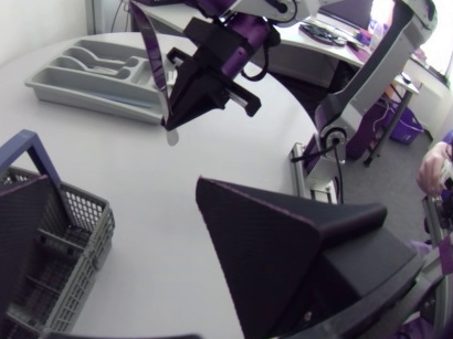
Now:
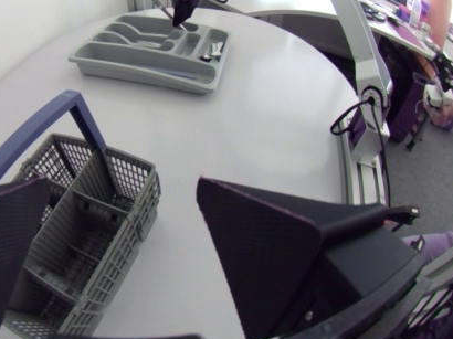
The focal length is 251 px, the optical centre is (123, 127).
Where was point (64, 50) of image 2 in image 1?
[21, 73]
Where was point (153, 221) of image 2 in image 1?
[107, 252]
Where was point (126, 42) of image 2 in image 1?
[83, 68]
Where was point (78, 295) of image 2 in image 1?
[42, 326]
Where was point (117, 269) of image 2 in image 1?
[76, 300]
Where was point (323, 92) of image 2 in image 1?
[277, 116]
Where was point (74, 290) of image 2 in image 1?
[37, 321]
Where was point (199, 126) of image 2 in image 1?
[152, 156]
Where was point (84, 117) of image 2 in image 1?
[39, 154]
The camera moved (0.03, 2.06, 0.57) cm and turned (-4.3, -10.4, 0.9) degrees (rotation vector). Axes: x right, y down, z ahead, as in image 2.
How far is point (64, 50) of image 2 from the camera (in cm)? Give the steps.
Same point in image 1: (21, 73)
Lens distortion: too large to triangulate
Depth: about 75.9 cm
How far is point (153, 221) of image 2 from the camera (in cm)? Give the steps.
Same point in image 1: (107, 252)
Lens distortion: too large to triangulate
Depth: about 32.3 cm
